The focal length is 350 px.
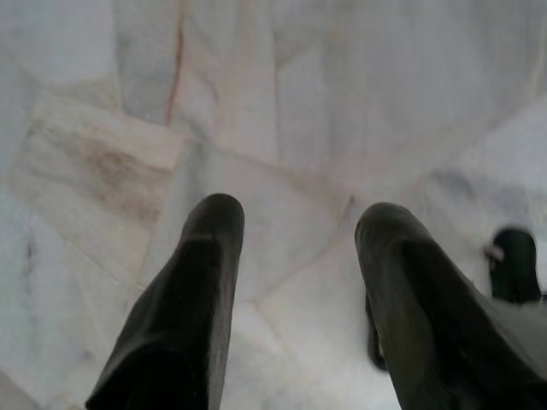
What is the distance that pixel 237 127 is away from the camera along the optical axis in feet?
2.197

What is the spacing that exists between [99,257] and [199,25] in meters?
0.509

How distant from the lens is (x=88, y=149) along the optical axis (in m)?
0.716

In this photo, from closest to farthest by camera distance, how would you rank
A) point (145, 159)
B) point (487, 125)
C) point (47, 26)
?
point (487, 125)
point (145, 159)
point (47, 26)

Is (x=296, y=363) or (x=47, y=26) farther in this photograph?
(x=47, y=26)

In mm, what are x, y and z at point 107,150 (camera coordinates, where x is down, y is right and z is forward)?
(-114, -348, 708)

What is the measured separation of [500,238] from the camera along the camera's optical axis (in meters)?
0.620

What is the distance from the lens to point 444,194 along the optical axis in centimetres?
63.0

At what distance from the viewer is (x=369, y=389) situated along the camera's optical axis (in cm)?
65.4

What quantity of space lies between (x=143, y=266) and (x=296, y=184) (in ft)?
1.146

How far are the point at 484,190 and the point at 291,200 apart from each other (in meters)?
0.347

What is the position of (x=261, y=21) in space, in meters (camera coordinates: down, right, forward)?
(-0.353, -0.029, 0.661)

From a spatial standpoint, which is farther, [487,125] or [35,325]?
[35,325]

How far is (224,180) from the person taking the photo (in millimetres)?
675

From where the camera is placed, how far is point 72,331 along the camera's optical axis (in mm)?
725

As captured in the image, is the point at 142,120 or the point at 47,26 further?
the point at 47,26

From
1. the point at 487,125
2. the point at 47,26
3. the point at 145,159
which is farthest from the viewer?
the point at 47,26

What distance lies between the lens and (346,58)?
644 millimetres

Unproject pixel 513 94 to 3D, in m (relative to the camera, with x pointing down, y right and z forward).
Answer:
(-0.200, 0.421, 0.614)

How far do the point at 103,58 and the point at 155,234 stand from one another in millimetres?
393

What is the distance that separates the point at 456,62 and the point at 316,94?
257 millimetres

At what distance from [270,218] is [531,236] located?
0.469 m

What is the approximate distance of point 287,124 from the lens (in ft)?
2.158
